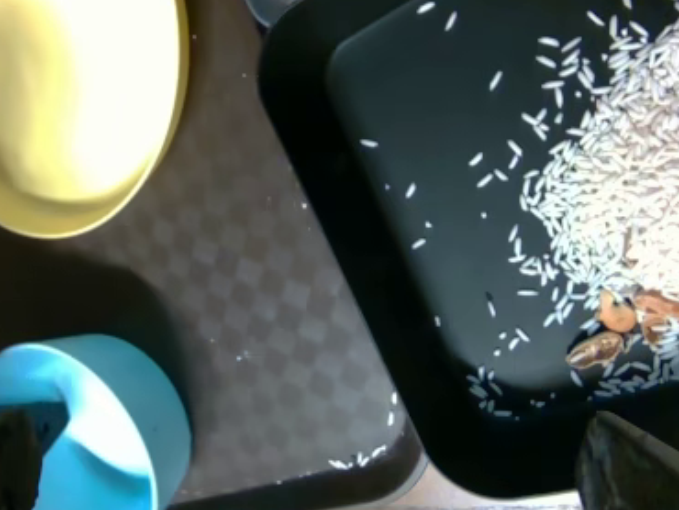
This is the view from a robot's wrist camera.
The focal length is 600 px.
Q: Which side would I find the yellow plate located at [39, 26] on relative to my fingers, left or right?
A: left
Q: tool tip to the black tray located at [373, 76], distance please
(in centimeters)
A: 17.4 centimeters
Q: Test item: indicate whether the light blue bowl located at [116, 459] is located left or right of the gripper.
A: left
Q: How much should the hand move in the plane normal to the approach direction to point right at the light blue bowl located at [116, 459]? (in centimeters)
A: 10.8 centimeters left and 18.4 centimeters down
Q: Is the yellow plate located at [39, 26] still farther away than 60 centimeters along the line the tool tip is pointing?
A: nope
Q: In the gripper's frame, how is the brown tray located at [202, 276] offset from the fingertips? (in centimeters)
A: 4.9 centimeters left, 6.3 centimeters down and 18.5 centimeters forward
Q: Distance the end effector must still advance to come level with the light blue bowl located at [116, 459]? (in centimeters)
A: 18.8 centimeters
